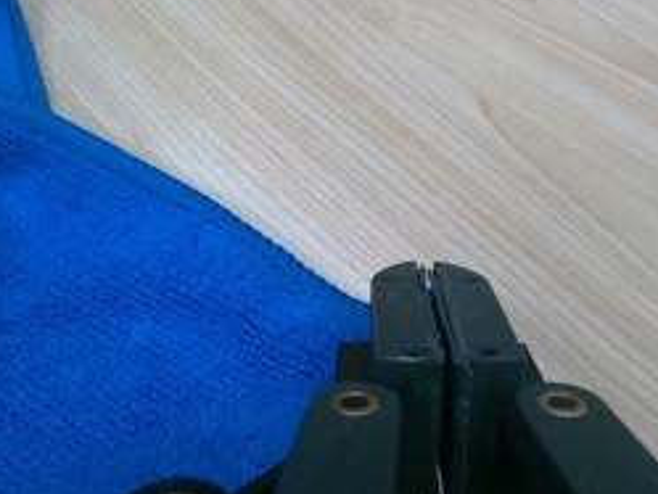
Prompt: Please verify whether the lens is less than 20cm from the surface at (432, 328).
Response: yes

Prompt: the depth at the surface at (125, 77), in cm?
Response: 17.3cm

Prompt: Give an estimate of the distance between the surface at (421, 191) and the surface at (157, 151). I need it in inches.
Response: 2.8in

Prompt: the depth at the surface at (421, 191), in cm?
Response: 15.1cm

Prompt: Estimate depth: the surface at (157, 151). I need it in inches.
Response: 6.2in

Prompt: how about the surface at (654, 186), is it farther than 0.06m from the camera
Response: yes

